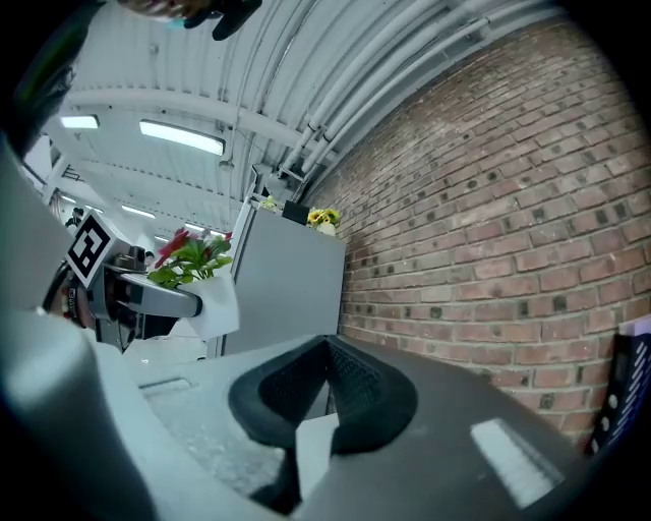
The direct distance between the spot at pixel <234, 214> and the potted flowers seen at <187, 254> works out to 3.98 m.
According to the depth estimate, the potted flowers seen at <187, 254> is 0.14 m from the camera.
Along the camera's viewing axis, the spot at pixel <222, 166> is 1.49 m out.
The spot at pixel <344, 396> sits 0.08 m from the camera.
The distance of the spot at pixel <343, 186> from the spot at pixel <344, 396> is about 1.34 m.
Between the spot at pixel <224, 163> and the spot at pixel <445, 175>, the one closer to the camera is the spot at pixel <445, 175>.
